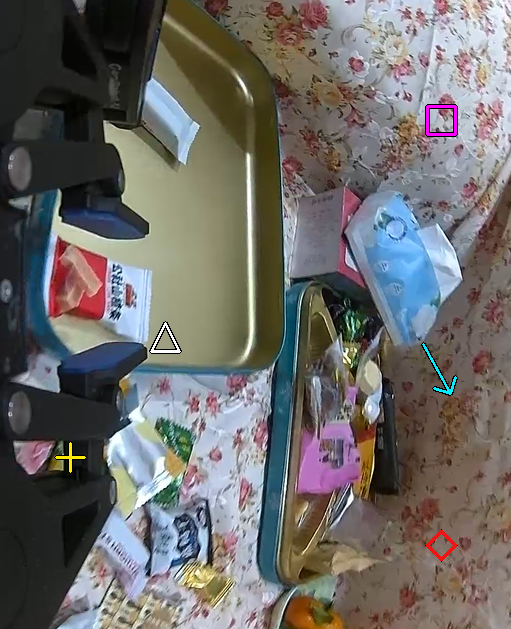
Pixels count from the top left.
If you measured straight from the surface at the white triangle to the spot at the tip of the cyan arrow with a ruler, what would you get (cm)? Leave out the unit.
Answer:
33.6
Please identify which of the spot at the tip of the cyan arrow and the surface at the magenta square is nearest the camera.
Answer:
surface at the magenta square
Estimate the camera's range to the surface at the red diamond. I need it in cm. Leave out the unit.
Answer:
37.0
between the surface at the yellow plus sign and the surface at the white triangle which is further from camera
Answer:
surface at the white triangle
